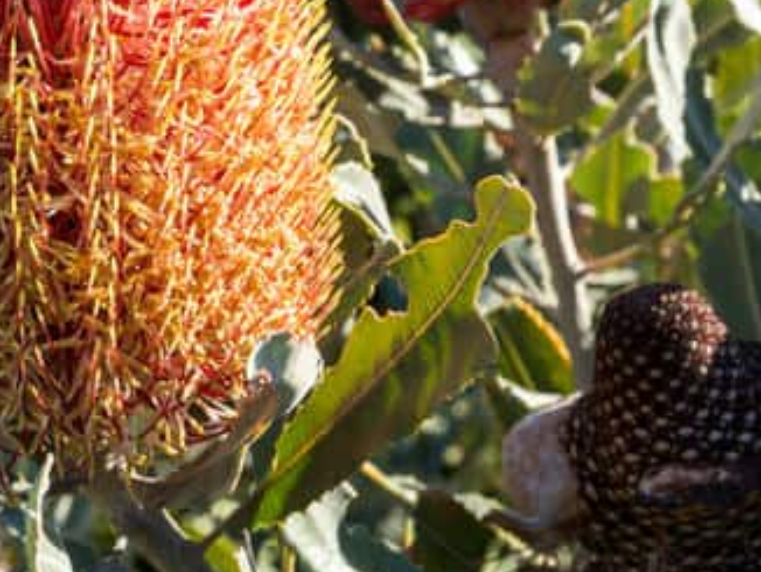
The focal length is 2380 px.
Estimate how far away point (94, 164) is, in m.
0.336
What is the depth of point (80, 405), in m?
0.341
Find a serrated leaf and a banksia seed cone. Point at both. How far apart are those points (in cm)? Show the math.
Serrated leaf: at (398, 358), depth ≈ 35.6 cm
Banksia seed cone: at (45, 59), depth ≈ 33.8 cm
Difference across the image ≈ 6.9 cm
Depth difference = 35.6 − 33.8 = 1.8 cm
Total distance = √(difference across the image² + depth difference²) = √(6.9² + 1.8²) = 7.1 cm
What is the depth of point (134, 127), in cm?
34.0
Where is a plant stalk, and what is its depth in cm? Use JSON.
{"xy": [535, 164], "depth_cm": 43.6}
